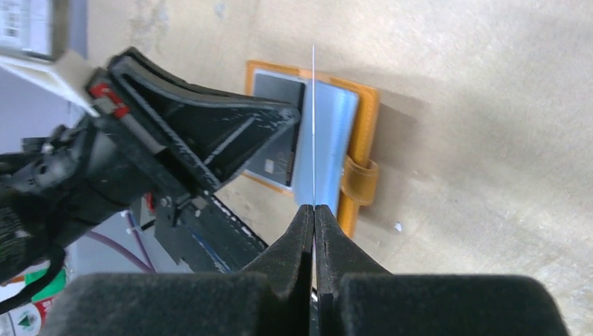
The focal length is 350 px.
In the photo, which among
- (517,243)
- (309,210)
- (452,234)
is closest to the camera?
(309,210)

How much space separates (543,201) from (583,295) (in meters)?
0.05

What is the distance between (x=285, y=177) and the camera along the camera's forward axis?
0.29m

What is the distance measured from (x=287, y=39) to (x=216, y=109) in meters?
0.09

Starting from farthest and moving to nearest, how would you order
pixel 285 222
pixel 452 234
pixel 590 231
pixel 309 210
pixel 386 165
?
pixel 285 222 → pixel 386 165 → pixel 452 234 → pixel 590 231 → pixel 309 210

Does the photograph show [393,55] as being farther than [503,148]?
Yes

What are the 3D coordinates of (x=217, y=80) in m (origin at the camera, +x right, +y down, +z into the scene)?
(-0.077, -0.085, 0.351)

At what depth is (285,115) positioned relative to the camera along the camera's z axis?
258 millimetres

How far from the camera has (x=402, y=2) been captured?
8.22 inches

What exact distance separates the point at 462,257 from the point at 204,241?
0.954ft

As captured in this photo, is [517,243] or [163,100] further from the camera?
[163,100]

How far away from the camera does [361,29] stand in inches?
9.11

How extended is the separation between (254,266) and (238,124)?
172mm

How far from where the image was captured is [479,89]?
0.19 m

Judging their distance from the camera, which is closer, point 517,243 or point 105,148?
point 517,243

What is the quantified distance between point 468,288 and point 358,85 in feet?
0.64

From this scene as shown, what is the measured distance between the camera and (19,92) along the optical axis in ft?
2.01

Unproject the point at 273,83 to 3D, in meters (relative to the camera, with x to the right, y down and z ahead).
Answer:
(-0.018, -0.069, 0.290)

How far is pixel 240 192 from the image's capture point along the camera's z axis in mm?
354

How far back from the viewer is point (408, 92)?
0.21m

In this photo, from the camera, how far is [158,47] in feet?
1.38

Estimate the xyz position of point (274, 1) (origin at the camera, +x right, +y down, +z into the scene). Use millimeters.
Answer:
(-17, -132, 282)

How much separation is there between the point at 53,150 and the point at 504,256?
0.898 feet
